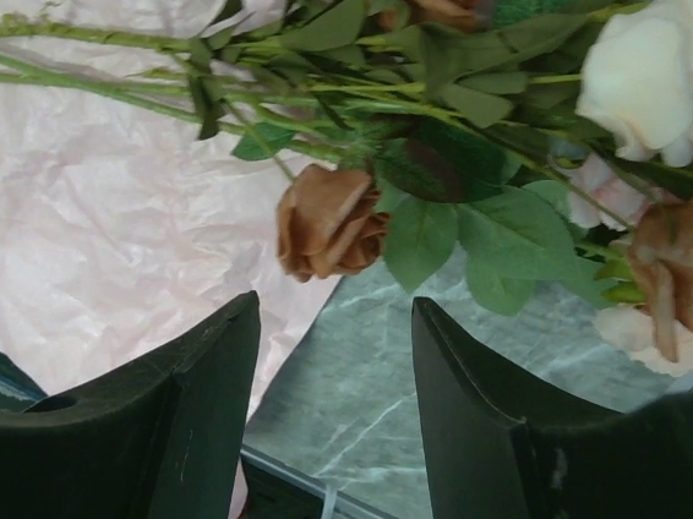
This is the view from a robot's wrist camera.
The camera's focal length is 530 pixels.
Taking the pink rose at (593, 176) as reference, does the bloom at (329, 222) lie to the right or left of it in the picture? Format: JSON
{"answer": "left"}
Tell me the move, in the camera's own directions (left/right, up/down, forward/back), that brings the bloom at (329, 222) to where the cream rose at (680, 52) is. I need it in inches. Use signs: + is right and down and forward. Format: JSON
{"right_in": 3.4, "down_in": -1.5, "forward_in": -2.1}
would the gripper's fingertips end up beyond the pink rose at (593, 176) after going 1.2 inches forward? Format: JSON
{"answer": false}
